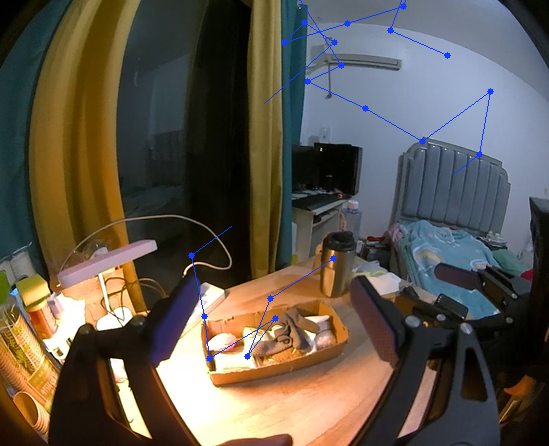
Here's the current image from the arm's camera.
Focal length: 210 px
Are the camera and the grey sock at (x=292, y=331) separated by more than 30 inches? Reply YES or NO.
NO.
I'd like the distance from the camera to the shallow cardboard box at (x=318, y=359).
About 12.7 inches.
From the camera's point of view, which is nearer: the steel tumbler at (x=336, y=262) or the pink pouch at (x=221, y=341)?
The pink pouch.
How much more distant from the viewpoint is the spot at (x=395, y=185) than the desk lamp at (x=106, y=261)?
About 66.0 inches.
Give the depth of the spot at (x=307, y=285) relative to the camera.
About 23.2 inches.
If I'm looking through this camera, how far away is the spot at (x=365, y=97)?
About 67.5 inches.
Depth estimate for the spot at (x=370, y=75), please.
About 63.2 inches.
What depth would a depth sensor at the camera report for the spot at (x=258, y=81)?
About 32.6 inches.
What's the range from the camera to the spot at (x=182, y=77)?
About 31.4 inches.
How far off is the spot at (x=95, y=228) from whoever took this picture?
About 14.9 inches.
